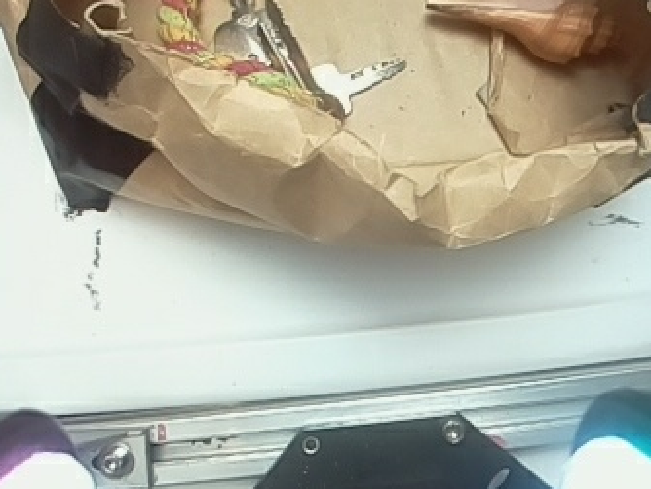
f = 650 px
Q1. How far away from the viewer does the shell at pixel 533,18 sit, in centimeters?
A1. 28.5 cm.

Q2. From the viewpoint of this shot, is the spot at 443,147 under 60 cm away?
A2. Yes.

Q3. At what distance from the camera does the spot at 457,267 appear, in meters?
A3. 0.296 m.

